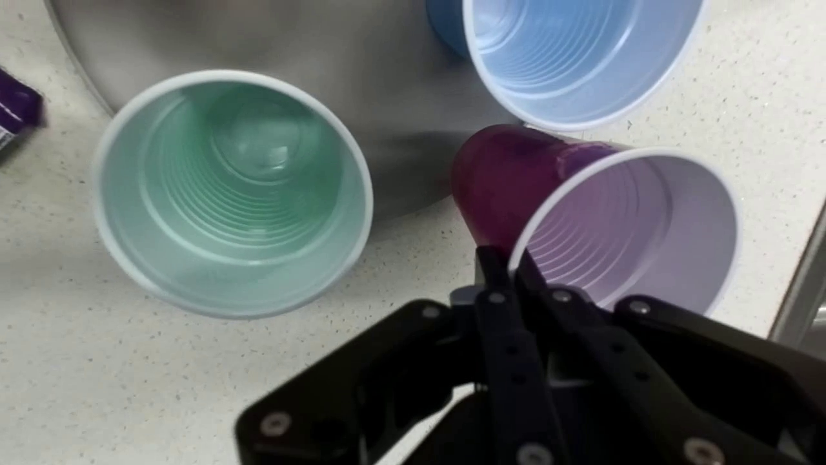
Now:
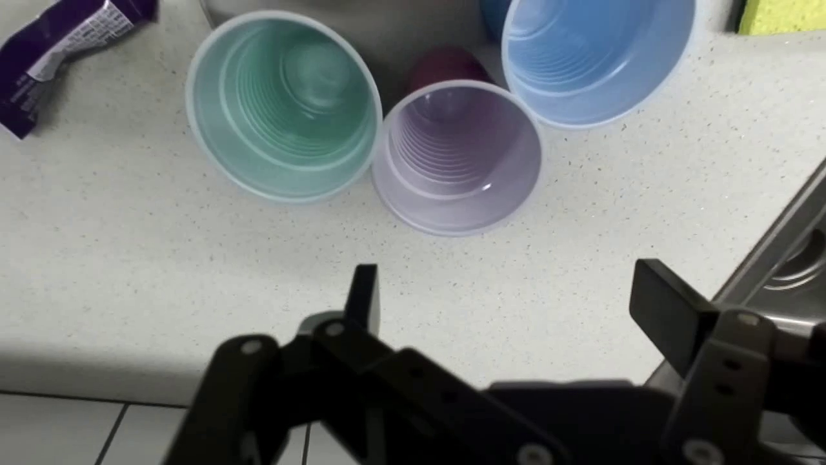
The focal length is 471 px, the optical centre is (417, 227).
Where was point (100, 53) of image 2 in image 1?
out of view
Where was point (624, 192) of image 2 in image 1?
hidden
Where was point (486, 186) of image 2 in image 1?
hidden
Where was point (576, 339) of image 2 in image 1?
hidden
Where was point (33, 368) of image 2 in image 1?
out of view
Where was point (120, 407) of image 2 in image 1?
out of view
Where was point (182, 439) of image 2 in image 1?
on the gripper
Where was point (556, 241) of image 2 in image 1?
hidden
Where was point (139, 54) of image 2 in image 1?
[34, 169]
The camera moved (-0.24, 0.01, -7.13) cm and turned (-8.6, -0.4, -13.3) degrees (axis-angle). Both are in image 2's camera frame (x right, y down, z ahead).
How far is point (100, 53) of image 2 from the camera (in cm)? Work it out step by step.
Same point in image 1: out of view, so can't triangulate
Estimated depth ≈ 31.9 cm
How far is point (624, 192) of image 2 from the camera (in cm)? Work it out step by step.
Same point in image 1: hidden, so can't triangulate
Estimated depth ≈ 41.2 cm
